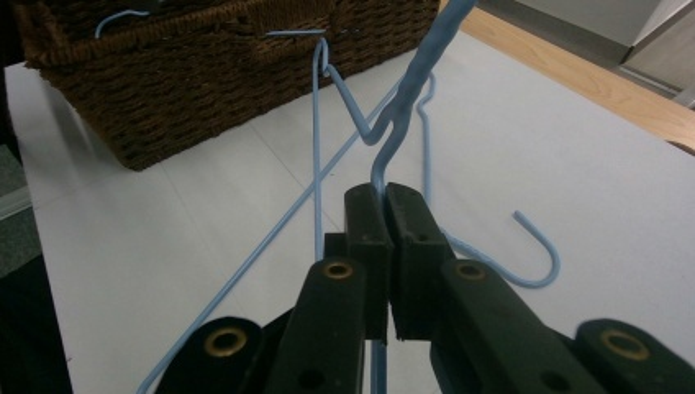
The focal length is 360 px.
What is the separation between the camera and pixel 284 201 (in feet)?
0.988

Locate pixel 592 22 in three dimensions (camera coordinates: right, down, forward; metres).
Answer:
(1.007, -0.713, 1.448)

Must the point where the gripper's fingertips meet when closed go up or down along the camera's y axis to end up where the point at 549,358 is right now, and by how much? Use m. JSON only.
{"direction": "down", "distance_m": 0.016}

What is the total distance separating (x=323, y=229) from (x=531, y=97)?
26.3 centimetres

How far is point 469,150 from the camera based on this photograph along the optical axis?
32.9 centimetres

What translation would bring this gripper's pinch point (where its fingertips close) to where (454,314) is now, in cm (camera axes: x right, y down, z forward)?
(1.1, 1.5, -4.8)

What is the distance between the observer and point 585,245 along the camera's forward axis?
0.269 m

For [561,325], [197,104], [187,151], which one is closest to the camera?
[561,325]

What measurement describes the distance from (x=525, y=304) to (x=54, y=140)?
43.8 centimetres

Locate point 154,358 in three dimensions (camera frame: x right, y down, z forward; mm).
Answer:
(-124, 105, 229)

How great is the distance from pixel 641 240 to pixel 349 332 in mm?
311

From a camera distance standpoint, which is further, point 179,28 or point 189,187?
point 189,187

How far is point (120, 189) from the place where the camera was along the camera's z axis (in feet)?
1.026

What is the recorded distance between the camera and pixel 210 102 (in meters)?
0.324

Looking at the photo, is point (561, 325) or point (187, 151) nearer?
point (561, 325)

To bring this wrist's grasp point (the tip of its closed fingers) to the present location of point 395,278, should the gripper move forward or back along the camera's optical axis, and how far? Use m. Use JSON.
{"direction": "back", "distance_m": 0.033}

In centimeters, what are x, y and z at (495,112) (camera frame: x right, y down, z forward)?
(15.1, -8.5, 35.9)

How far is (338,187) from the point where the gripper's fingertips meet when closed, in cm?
19.6

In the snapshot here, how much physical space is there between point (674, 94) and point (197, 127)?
1.732 metres

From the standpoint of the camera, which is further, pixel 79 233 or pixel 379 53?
pixel 379 53

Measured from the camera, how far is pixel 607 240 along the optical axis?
0.271 metres

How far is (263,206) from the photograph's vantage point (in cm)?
29.9

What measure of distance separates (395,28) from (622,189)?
269 millimetres

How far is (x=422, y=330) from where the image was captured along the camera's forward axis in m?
0.078

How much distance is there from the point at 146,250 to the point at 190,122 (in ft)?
0.393

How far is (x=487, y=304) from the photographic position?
0.201 ft

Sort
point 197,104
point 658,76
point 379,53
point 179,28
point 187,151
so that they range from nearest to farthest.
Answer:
point 179,28, point 197,104, point 187,151, point 379,53, point 658,76
